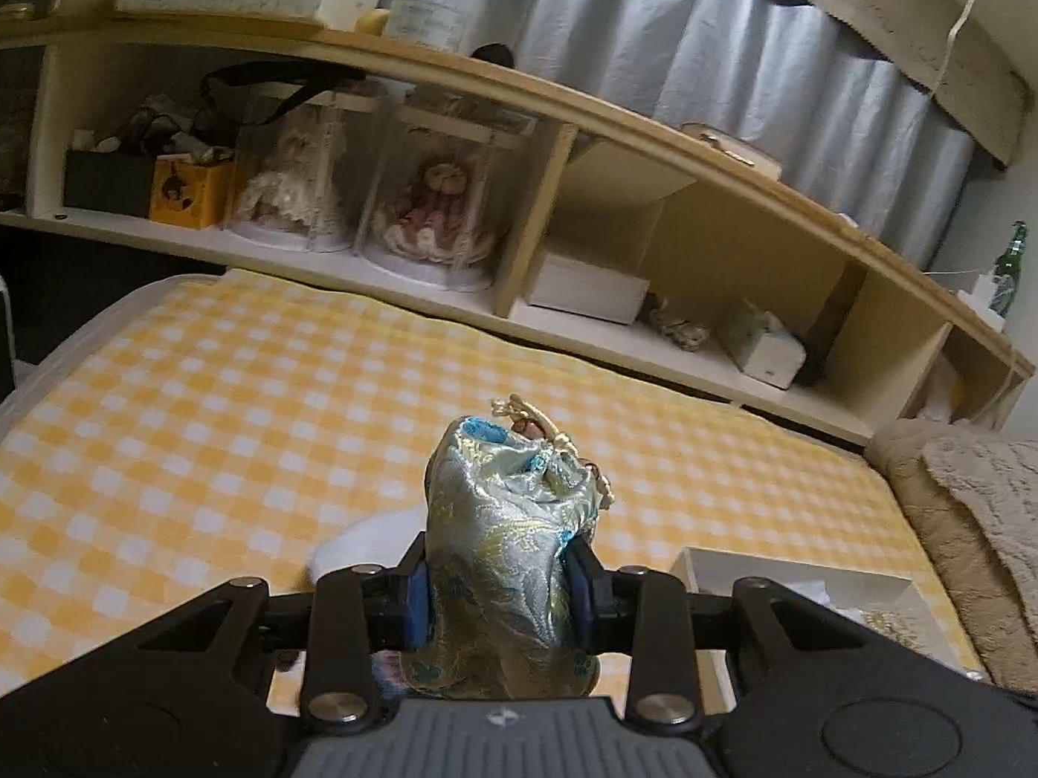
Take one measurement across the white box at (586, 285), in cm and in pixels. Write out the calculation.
Actual size ≈ 7.4 cm
Edges: (577, 313), (594, 263)
Size in pixels = √((594 − 577)² + (313 − 263)²) = 53 px
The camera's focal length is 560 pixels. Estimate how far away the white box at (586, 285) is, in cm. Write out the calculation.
Depth = focal length × actual size / size in pixels = 560 × 7.4 / 53 = 78.2 cm
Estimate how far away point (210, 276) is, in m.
0.59
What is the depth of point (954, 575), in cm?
54.8
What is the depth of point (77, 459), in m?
0.30
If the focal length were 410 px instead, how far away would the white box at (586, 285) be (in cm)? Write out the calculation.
Depth = focal length × actual size / size in pixels = 410 × 7.4 / 53 = 57.2 cm
